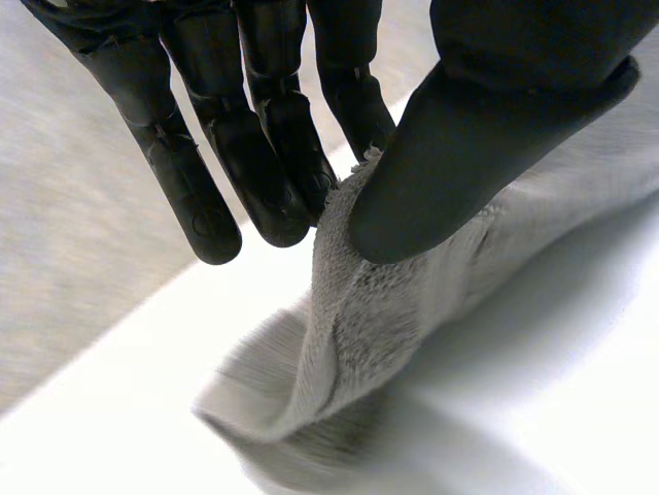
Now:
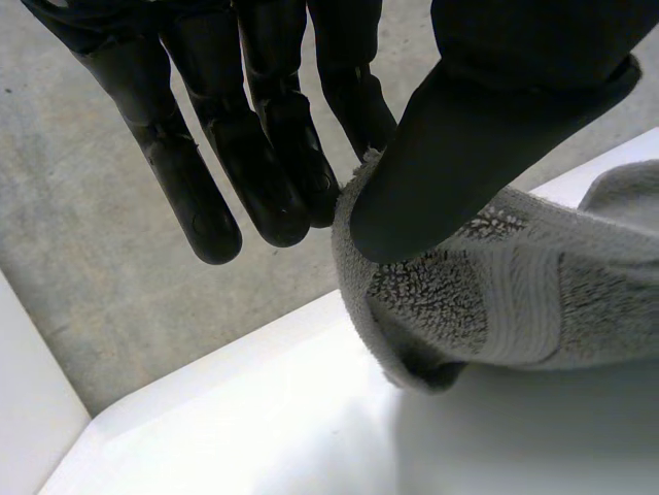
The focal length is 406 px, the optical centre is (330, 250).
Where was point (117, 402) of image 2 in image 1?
out of view
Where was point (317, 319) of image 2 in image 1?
[122, 345]
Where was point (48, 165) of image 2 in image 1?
out of view
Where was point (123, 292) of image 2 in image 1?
out of view
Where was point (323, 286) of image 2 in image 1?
[132, 303]
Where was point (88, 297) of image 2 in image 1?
out of view
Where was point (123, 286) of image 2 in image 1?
out of view
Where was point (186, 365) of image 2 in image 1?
out of view
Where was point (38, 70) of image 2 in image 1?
out of view
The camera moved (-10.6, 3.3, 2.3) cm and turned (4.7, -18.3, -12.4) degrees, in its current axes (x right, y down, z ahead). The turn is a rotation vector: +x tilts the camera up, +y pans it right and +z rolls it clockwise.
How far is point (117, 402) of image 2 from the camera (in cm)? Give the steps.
Same point in image 1: out of view, so can't triangulate
Depth by eye ~ 61.4 cm
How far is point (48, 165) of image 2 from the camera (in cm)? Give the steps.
Same point in image 1: out of view, so can't triangulate
Depth by eye ~ 58.0 cm
